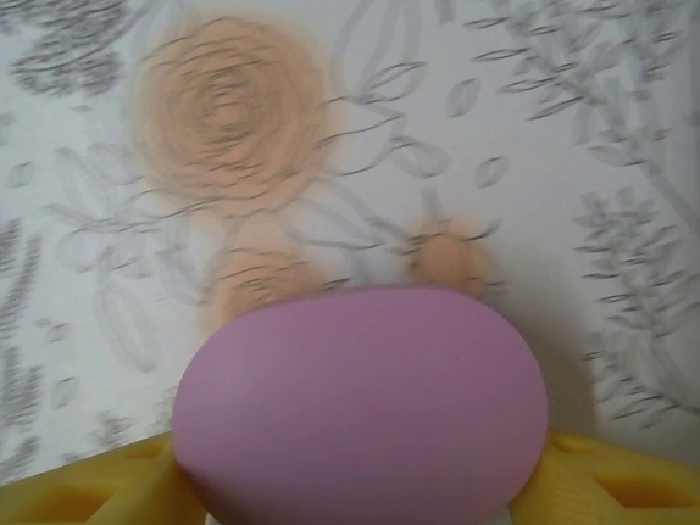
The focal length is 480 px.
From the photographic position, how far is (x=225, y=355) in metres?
0.073

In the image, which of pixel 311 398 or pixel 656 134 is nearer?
pixel 311 398

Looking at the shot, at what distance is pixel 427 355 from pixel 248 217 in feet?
0.158

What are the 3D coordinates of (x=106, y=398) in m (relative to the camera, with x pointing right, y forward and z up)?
(-0.053, 0.103, -0.030)

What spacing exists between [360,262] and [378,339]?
0.093 ft

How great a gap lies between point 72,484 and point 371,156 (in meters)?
0.076

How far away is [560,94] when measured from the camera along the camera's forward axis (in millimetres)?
93

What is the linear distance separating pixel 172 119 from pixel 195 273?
0.032 meters

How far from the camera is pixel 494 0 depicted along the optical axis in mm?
93

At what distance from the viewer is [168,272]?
0.100 metres

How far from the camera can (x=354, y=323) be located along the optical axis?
0.237ft

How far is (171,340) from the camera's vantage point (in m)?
0.101

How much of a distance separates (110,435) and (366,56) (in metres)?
0.097

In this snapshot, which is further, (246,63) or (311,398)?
(246,63)

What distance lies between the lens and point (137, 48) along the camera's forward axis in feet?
0.323

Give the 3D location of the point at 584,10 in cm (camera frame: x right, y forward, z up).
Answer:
(4.6, 9.2, 4.9)

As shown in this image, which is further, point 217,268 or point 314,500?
point 217,268

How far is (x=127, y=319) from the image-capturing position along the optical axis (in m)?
0.102

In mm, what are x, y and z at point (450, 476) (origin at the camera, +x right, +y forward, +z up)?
(16, 73, -33)

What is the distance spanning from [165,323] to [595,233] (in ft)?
0.297

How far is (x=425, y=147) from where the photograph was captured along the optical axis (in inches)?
3.77
